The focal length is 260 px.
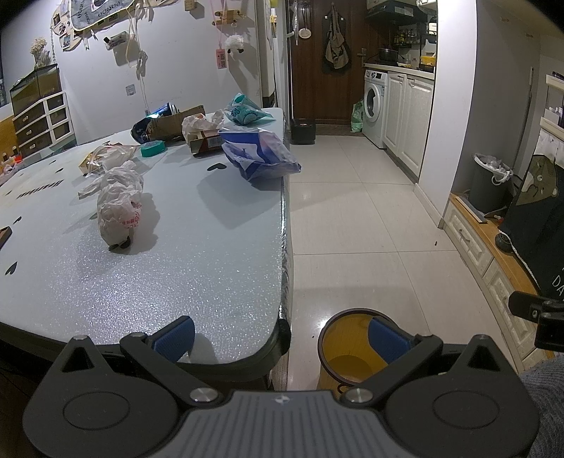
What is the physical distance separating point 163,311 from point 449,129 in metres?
1.664

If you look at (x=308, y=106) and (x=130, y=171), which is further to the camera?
(x=308, y=106)

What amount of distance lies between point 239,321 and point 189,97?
4.172 feet

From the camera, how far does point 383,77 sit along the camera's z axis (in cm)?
195.0

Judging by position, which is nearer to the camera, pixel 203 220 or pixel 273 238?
pixel 273 238

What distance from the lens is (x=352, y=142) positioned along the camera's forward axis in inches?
103.34

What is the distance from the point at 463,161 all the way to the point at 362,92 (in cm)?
216.5

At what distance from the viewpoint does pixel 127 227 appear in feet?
0.701

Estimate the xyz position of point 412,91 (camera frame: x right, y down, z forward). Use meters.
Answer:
(0.995, -1.262, 1.522)

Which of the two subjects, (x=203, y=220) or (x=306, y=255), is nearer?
(x=203, y=220)

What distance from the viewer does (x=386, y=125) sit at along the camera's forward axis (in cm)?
217.6

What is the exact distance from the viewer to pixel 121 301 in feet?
0.557

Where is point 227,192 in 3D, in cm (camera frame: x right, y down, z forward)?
(-6.0, -7.2, 28.2)

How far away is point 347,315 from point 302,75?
2.956 meters

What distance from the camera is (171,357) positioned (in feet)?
0.351

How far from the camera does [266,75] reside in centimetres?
102.2

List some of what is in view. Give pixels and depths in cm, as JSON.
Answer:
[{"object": "green tape roll", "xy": [153, 148], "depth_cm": 41.6}, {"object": "grey sparkly table", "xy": [183, 275], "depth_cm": 18.8}, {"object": "crumpled white plastic bag", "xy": [117, 204], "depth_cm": 20.4}, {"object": "cardboard box", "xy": [208, 142], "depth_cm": 37.6}, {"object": "yellow bin", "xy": [347, 348], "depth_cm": 87.1}, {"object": "blue-and-white bag", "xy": [259, 155], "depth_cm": 26.1}]

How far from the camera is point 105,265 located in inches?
7.93
